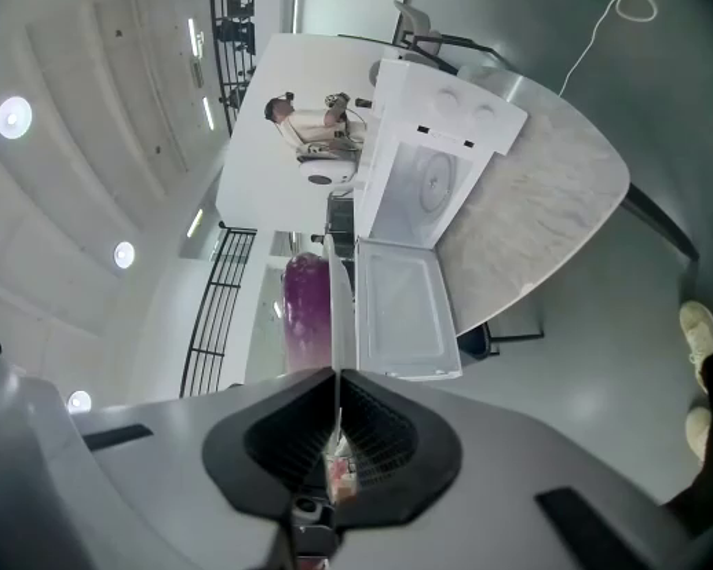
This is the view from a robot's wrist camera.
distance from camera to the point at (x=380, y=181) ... 0.42 m.
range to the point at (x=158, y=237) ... 3.90 m.
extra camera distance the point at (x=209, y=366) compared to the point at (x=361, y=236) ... 2.84 m.
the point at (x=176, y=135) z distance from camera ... 3.56 m.
